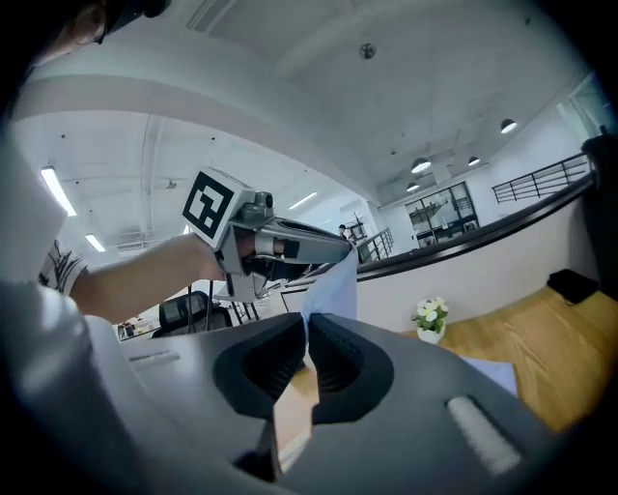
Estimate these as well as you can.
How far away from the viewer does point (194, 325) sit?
69.0 cm
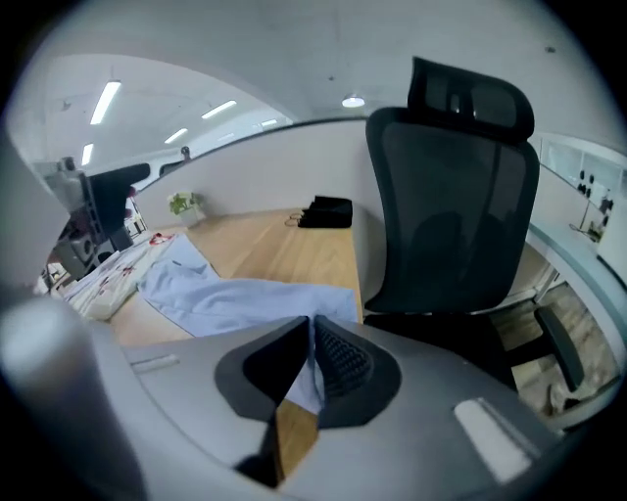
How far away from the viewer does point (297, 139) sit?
37.3 cm
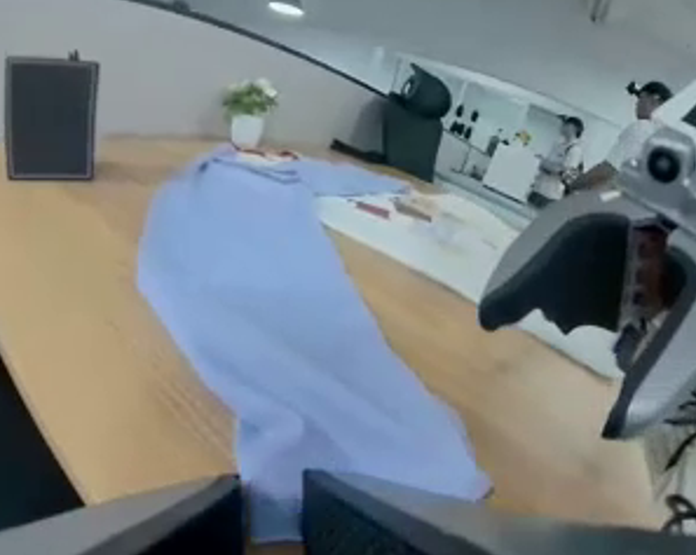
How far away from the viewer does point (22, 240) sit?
17.3 cm
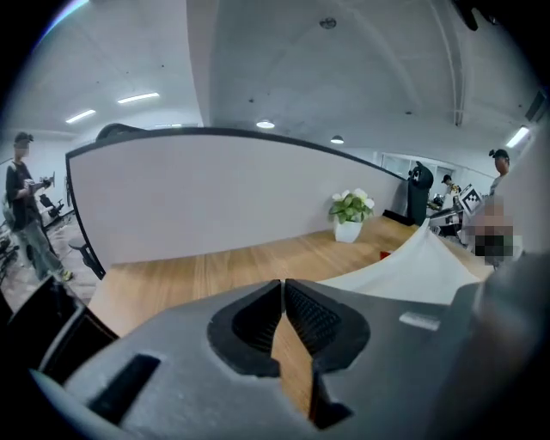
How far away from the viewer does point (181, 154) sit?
16.8 cm
